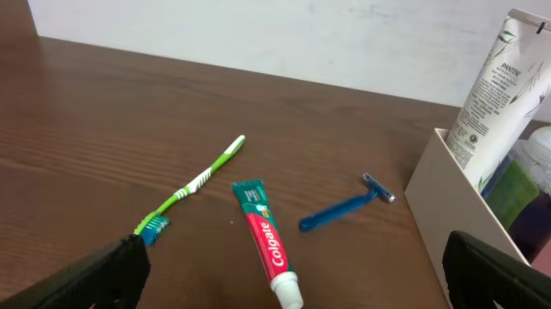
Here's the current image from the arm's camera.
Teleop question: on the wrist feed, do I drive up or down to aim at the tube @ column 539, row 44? Up.
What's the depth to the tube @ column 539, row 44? 23.4cm.
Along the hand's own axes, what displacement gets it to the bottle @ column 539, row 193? Right 20.5cm, then down 8.0cm, then forward 13.7cm.
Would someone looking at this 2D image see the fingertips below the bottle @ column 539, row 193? Yes.
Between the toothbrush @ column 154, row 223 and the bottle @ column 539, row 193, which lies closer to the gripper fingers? The toothbrush.
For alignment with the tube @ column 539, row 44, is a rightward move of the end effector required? Yes.
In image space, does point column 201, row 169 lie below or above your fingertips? Above.
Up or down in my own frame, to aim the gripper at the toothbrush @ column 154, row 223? Down.
